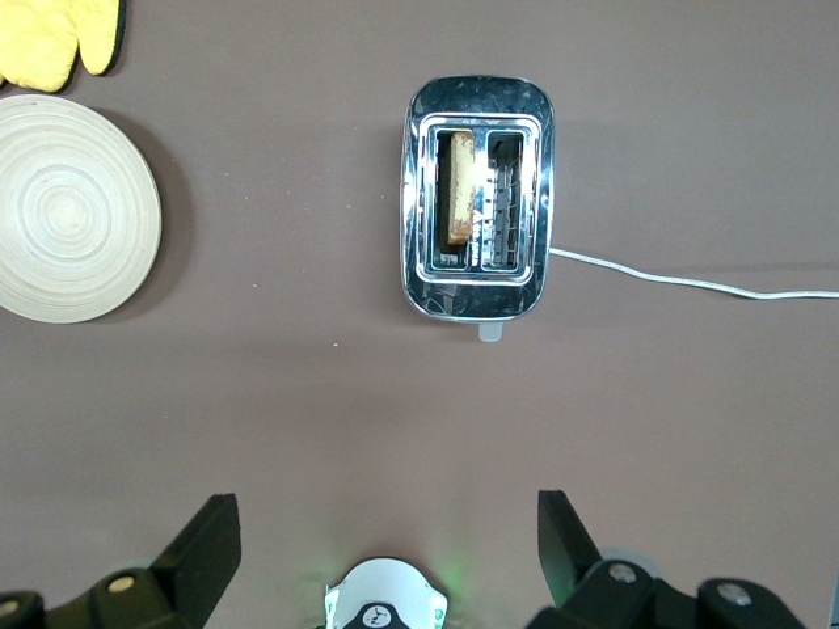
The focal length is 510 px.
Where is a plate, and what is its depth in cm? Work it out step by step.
Position in the image: (80, 202)
Edges: (80, 105), (80, 320)
Span in the image = 320 - 105 = 215 px
Real span ≈ 29.4 cm
Distance = focal length × real span / span in the image = 510 × 29.4 / 215 = 69.7 cm
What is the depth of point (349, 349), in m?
0.730
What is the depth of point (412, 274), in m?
0.529
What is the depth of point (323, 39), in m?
0.669
